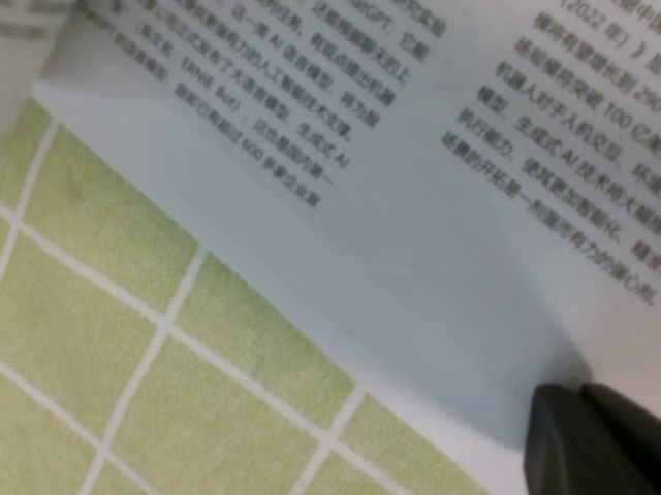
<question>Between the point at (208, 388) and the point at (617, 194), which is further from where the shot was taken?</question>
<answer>the point at (208, 388)</answer>
